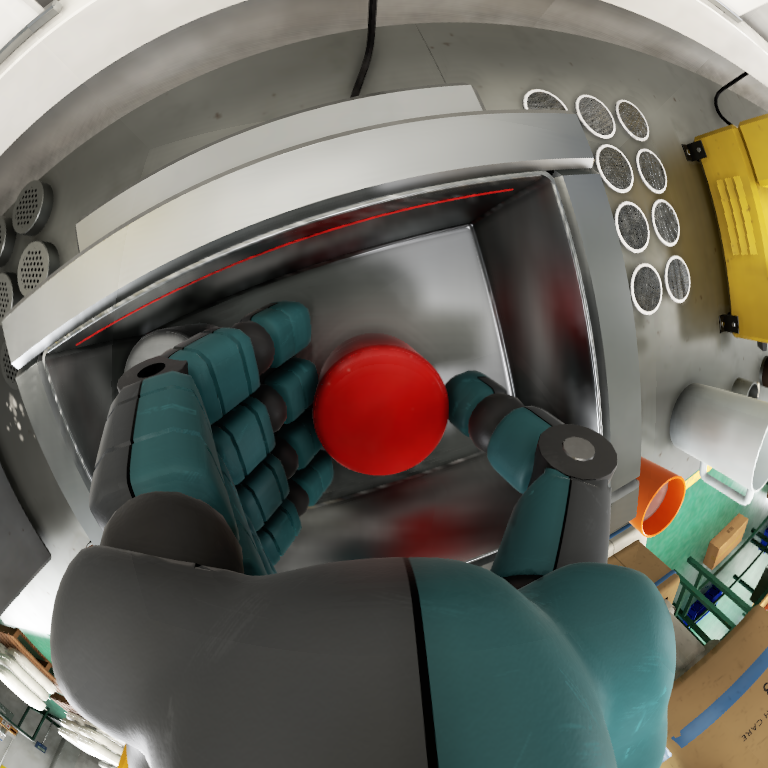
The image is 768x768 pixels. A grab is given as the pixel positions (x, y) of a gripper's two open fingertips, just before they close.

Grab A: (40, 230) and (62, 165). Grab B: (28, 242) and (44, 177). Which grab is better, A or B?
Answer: B

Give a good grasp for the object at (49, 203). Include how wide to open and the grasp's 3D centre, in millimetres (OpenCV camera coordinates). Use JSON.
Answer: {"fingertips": [[26, 242], [47, 176]], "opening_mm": 90, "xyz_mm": [-445, -223, 239]}

